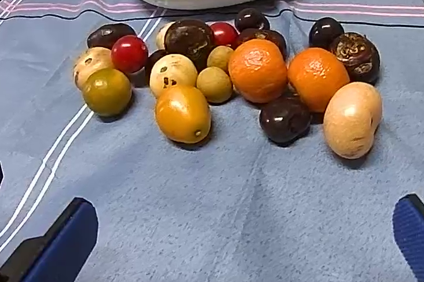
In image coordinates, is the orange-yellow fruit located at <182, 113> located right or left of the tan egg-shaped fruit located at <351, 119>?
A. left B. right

A

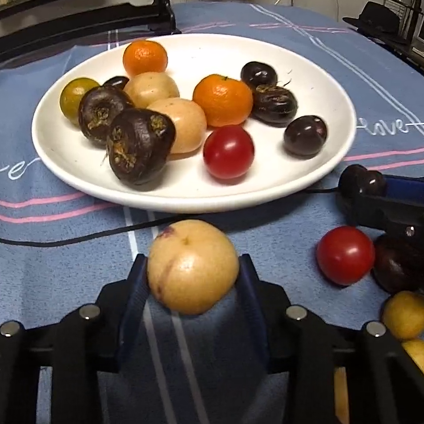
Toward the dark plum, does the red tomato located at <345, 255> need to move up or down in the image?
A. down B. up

B

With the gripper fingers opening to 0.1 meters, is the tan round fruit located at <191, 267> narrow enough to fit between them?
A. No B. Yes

B

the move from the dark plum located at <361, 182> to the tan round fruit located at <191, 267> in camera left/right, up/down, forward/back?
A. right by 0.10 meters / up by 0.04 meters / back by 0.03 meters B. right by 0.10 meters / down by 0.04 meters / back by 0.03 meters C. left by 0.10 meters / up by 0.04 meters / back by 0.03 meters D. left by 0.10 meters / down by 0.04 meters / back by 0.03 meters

D

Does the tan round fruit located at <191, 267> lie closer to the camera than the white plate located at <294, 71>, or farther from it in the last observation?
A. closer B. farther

A

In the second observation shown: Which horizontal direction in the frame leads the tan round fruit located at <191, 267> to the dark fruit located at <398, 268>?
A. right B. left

A

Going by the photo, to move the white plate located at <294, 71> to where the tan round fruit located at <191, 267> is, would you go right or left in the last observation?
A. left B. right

A

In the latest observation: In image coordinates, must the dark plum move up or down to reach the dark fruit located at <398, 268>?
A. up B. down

B

